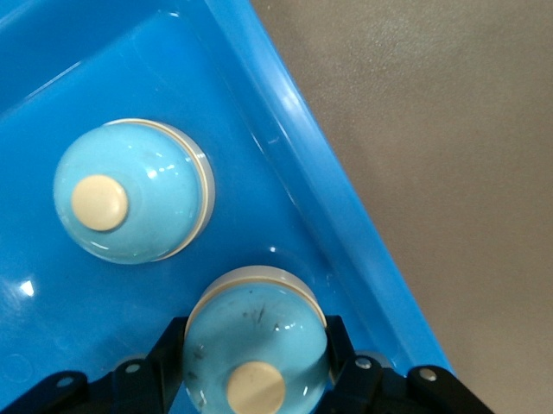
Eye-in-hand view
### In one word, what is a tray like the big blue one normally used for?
Carrying

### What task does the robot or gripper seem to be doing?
Grasping a light blue domed object

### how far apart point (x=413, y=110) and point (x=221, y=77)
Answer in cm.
8.9

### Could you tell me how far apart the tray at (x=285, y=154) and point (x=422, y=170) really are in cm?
7.0

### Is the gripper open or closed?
Partly open, around an object

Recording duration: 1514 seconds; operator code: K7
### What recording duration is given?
1514 seconds

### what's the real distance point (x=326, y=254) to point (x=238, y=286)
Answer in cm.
4.9

